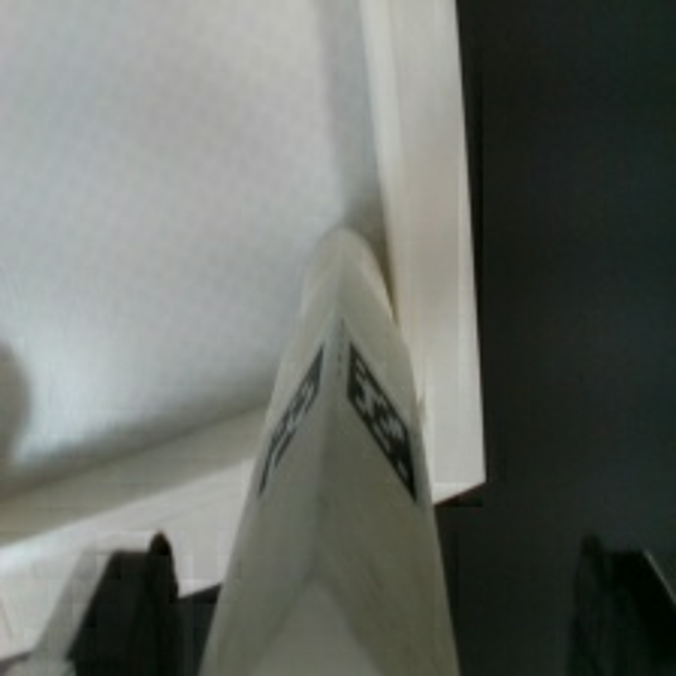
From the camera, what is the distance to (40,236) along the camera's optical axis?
7.28 inches

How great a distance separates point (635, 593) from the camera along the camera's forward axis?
0.08m

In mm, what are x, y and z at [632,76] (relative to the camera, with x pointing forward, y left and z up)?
(187, -113, 56)

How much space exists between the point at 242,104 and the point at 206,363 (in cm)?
6.2

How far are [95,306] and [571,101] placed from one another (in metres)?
0.19

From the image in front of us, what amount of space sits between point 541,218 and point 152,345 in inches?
6.39

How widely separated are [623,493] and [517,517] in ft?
0.17

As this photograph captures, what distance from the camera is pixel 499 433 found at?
21.5cm

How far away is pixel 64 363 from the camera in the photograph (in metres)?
0.20

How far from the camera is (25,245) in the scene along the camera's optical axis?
185 millimetres

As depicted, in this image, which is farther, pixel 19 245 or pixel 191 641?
pixel 191 641

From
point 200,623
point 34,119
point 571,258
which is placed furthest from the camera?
point 200,623

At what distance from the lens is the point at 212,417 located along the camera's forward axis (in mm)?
204

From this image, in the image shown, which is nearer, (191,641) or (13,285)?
(13,285)

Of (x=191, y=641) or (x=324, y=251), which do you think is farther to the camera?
(x=191, y=641)

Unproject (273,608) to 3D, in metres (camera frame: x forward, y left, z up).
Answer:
(0.065, 0.009, -0.021)

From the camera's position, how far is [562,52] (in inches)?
7.22

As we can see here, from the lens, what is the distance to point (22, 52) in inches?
6.76

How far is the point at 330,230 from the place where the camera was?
7.51 inches

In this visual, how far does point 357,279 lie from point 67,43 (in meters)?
0.12

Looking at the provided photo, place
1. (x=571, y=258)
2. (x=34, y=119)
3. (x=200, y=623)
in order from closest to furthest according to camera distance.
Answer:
1. (x=34, y=119)
2. (x=571, y=258)
3. (x=200, y=623)

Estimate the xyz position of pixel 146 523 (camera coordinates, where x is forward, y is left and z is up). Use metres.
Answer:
(0.183, 0.075, -0.041)

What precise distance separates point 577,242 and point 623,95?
0.04 meters
